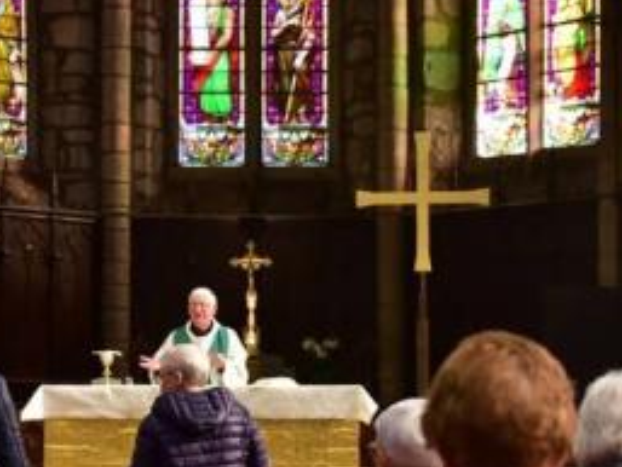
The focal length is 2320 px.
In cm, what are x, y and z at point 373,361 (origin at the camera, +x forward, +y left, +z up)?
(2330, -63, -129)

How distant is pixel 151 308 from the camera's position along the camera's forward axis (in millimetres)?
23702

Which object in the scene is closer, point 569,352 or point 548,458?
point 548,458

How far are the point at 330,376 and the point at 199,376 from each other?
13393mm

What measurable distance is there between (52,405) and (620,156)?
33.5ft

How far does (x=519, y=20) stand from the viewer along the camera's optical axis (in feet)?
77.6

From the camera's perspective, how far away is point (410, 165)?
23.7 meters

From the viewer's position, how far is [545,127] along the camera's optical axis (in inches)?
918

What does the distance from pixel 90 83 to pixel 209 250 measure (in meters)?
2.18

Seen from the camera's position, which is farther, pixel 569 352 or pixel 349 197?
pixel 349 197

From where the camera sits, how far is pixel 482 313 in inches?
903

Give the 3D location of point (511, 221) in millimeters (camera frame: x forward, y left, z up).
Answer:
(22903, -1968, 117)

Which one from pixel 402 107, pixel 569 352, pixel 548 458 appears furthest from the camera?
pixel 402 107

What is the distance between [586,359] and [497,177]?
14.2 feet

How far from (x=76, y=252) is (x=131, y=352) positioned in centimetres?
121

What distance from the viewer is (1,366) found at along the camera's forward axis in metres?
22.8

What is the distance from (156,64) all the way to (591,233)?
517 cm

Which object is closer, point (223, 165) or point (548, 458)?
point (548, 458)

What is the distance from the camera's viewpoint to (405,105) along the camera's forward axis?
23.8 metres

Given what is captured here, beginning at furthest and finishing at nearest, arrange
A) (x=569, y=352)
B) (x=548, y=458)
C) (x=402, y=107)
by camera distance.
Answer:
(x=402, y=107) → (x=569, y=352) → (x=548, y=458)

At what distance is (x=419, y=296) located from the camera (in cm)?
2203

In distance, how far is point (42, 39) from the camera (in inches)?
953

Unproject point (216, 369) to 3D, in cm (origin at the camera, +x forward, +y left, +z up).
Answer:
(1274, 52, -75)
